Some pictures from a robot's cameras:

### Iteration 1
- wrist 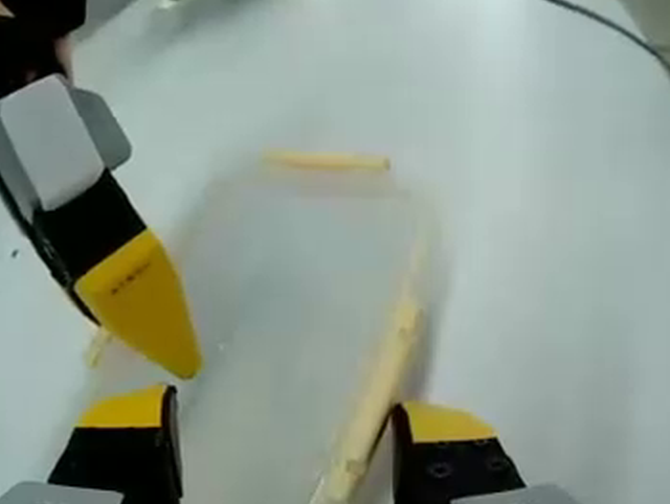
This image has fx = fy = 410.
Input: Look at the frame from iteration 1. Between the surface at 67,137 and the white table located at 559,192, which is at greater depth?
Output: white table located at 559,192
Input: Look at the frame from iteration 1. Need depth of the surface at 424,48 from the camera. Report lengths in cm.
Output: 32.5

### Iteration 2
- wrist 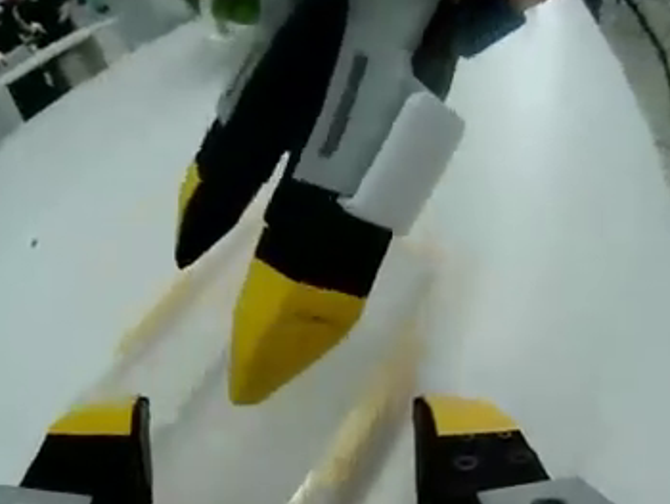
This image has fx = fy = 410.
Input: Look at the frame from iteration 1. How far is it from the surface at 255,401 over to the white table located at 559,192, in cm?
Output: 19.7
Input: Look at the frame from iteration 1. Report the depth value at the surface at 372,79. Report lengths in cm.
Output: 31.6
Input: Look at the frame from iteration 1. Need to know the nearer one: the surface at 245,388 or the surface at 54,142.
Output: surface at 54,142
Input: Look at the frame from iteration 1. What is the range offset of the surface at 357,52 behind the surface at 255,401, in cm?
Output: 16.2
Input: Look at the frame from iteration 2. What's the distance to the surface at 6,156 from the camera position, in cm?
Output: 62.1
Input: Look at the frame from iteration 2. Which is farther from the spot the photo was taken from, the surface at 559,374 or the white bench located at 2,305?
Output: white bench located at 2,305
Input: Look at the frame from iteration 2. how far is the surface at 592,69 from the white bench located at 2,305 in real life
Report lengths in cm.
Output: 74.4
